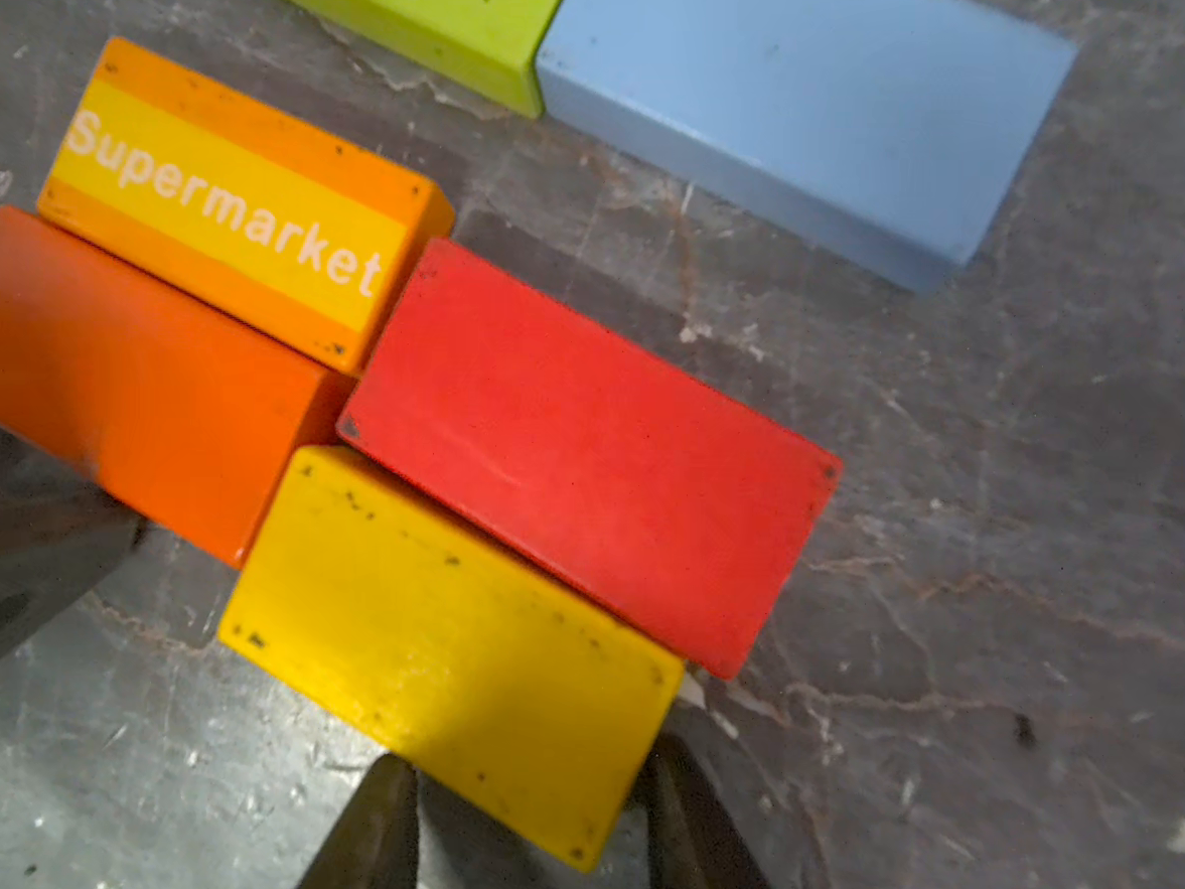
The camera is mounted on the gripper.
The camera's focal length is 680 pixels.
the yellow block width, estimated	30 mm
the yellow block size along longest axis	59 mm
the yellow block z-depth	90 mm
